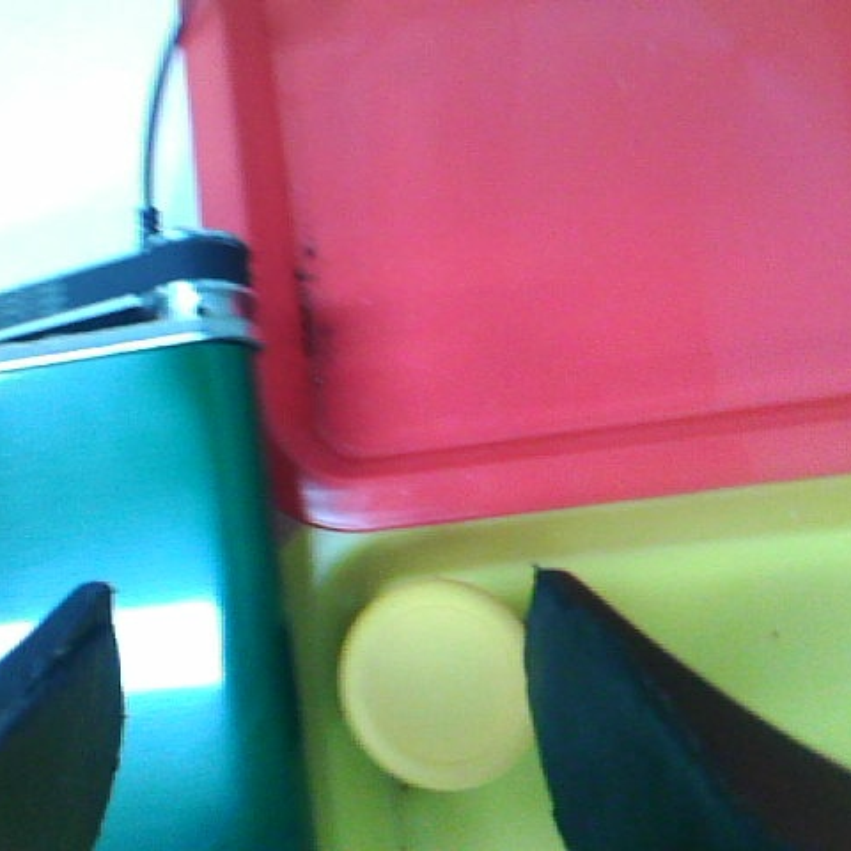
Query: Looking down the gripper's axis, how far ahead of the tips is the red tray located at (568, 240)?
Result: about 16.8 cm
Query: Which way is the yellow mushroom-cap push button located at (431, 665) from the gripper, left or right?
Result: right
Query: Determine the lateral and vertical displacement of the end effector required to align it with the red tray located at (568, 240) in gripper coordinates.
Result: 7.2 cm to the right and 2.5 cm up
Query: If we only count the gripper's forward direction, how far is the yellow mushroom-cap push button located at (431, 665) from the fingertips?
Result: about 4.0 cm
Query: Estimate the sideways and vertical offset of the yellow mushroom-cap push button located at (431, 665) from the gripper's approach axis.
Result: 1.8 cm to the right and 3.3 cm down
